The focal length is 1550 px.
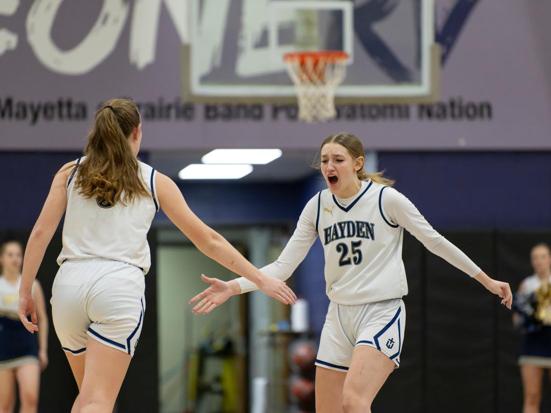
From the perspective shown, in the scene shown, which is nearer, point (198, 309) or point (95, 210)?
point (95, 210)

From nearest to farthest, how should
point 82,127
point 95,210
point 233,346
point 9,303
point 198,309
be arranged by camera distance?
1. point 95,210
2. point 198,309
3. point 9,303
4. point 82,127
5. point 233,346

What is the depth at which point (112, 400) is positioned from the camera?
7.14m

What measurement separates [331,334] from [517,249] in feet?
38.8

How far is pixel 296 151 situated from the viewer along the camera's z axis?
2125cm

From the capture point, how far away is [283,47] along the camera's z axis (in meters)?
19.5

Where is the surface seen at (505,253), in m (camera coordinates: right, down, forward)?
(3.06, 0.62, 20.67)

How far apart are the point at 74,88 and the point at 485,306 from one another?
20.4 feet

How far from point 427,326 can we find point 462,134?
2.82m

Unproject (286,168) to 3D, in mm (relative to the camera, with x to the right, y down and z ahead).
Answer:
(178, -596, 24516)

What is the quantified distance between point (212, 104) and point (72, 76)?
1.93 m

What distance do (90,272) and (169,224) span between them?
1618 cm

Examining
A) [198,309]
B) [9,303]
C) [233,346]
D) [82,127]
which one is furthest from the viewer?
[233,346]

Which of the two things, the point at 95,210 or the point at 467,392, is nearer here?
the point at 95,210

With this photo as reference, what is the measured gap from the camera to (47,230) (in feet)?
24.4

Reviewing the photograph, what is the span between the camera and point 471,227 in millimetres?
21524

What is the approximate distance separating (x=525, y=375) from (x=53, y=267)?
6.08 m

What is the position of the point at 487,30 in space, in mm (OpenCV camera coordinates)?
(2955, -2454, 21618)

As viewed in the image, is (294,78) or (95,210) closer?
(95,210)

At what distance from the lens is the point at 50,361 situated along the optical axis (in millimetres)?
19570

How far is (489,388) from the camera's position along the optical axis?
20649 millimetres

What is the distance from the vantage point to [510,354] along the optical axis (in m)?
20.7

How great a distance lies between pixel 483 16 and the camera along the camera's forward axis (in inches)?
850
